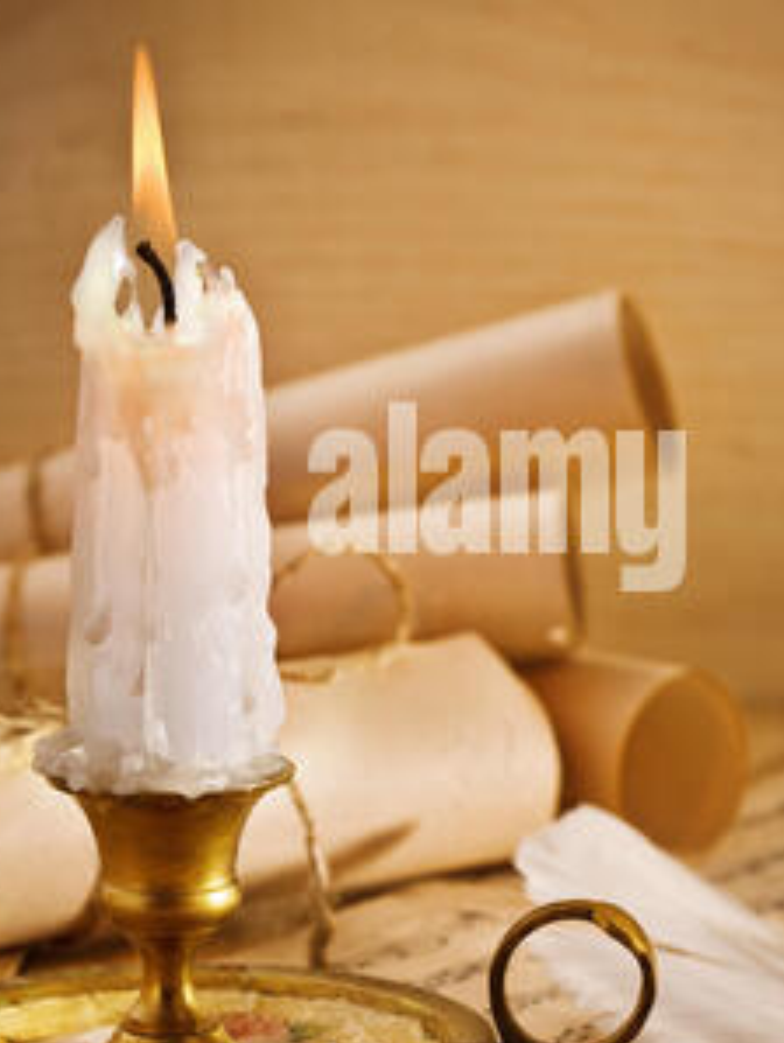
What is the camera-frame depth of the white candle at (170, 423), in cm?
77.7
